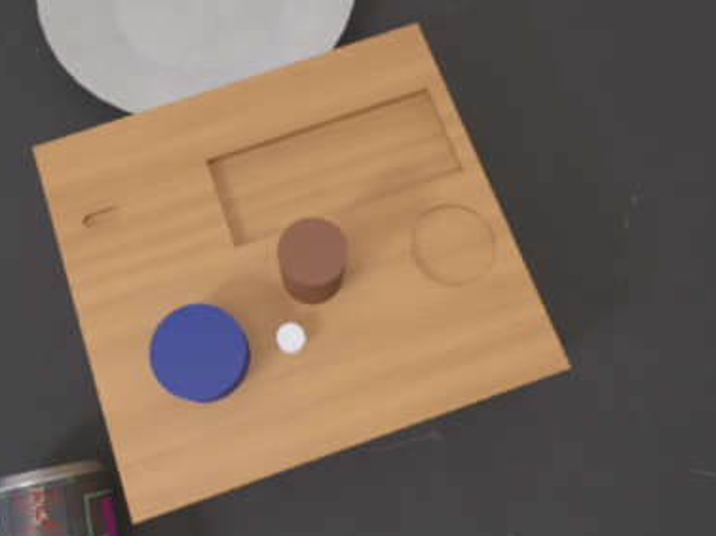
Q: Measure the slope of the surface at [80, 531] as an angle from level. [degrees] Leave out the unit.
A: 49
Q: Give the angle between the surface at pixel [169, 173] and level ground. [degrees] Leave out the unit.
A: 0
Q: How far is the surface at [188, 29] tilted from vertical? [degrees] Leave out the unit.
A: 90
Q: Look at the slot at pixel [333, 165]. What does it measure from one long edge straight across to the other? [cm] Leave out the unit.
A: 4.2
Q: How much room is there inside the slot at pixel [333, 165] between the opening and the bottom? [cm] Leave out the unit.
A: 0.5
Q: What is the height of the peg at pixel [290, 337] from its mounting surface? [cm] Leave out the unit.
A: 0.8
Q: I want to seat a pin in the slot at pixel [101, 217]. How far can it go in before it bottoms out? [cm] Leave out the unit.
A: 0.3
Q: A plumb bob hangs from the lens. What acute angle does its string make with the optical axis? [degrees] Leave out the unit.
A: 15
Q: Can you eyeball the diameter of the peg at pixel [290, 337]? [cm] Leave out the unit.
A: 1.1
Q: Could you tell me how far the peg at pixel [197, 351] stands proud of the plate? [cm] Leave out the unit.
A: 1.9
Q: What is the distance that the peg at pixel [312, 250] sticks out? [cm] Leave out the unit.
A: 3.6
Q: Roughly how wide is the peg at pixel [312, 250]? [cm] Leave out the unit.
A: 2.6
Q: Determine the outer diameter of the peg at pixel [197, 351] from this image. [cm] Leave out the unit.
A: 3.7
